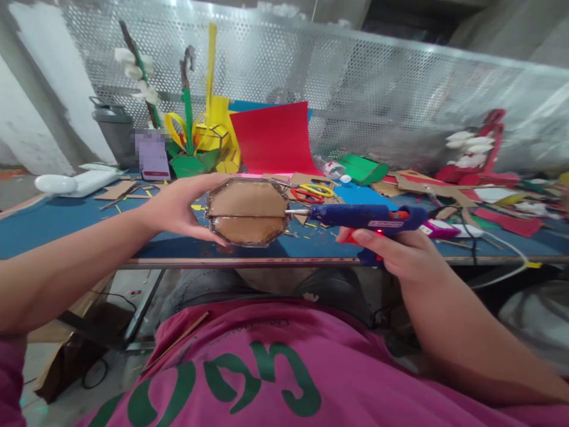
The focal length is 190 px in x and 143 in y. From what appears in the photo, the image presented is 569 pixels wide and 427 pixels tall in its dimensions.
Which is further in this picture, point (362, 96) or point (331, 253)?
point (362, 96)

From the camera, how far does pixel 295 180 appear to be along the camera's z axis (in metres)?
0.618

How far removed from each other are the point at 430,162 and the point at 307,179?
2.579ft

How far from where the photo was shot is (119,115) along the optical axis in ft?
1.484

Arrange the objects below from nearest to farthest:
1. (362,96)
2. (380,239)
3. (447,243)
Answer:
1. (380,239)
2. (447,243)
3. (362,96)

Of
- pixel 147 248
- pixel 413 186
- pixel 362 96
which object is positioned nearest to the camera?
pixel 147 248

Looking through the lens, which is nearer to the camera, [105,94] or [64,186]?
[64,186]

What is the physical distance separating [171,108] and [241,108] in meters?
0.218

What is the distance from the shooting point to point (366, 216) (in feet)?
0.609

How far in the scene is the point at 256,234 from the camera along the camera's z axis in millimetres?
194

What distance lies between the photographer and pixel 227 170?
0.585 m

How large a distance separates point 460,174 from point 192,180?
1.042m

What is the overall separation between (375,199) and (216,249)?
1.614 ft

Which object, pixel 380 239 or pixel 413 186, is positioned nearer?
pixel 380 239

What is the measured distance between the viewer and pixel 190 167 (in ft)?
1.564

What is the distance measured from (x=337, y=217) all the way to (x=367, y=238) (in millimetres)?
38

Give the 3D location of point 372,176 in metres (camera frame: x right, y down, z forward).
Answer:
(0.282, -0.157, 0.661)

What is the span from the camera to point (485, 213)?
639mm

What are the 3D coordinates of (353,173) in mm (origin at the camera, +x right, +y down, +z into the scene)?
(233, -184, 693)

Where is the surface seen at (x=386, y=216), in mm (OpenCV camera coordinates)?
(92, 4, 187)

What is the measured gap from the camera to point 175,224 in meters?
0.223

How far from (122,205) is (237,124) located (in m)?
0.482

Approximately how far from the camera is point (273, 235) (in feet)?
0.655
